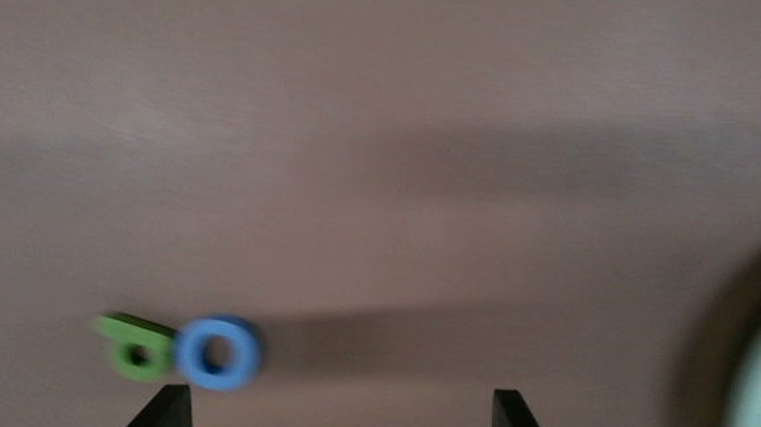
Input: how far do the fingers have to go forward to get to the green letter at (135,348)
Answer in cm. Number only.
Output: 6.1
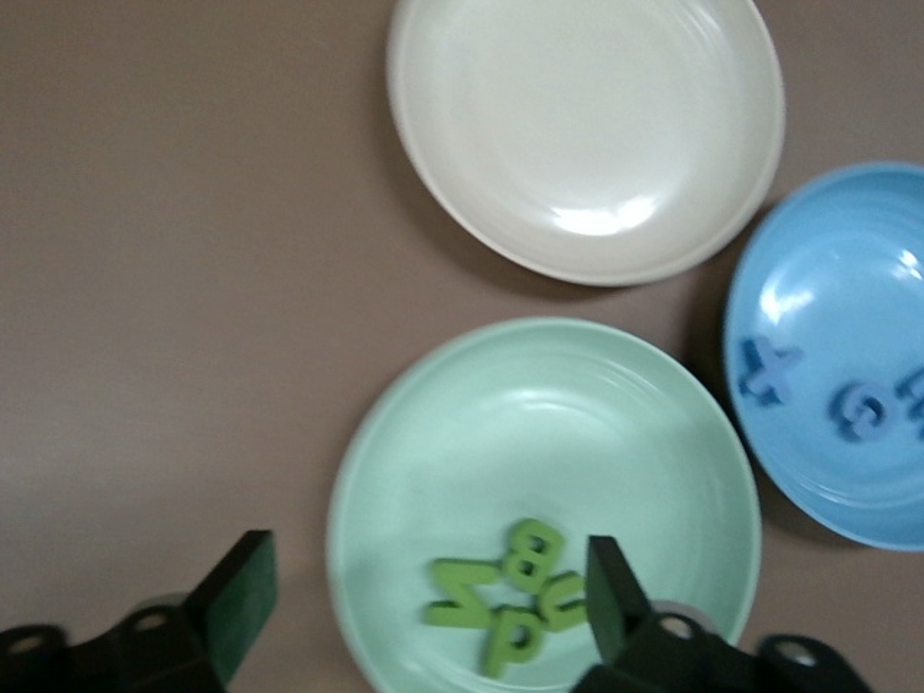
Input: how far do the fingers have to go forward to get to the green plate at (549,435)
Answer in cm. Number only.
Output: 11.3
